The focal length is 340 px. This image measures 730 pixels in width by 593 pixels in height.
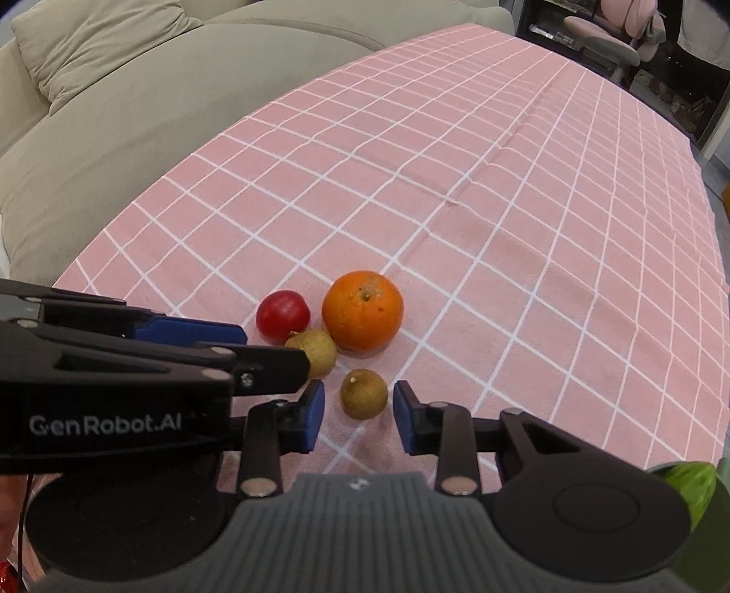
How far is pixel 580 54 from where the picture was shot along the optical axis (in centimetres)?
143.0

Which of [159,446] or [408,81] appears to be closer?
[159,446]

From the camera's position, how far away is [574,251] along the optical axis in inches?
9.35

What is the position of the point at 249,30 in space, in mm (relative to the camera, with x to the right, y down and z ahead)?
(-229, -569, 506)

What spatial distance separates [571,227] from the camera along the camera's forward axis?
0.251m

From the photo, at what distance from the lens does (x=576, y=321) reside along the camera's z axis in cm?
20.7

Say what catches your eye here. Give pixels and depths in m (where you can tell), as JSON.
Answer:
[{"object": "green fruit", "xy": [688, 484]}, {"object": "beige sofa", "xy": [137, 114], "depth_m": 0.338}]

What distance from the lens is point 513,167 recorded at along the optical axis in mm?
283

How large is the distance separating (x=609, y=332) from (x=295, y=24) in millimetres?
760

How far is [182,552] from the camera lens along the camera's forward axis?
0.035 meters

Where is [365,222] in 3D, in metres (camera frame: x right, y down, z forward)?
(0.003, -0.061, 0.242)

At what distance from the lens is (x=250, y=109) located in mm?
353

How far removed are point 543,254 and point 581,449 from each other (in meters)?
0.208

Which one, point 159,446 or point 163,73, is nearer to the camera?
point 159,446

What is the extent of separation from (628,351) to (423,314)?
164 mm

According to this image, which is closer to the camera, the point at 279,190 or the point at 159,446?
the point at 159,446

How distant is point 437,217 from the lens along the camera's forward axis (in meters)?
0.247

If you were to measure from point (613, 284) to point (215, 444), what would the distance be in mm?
289
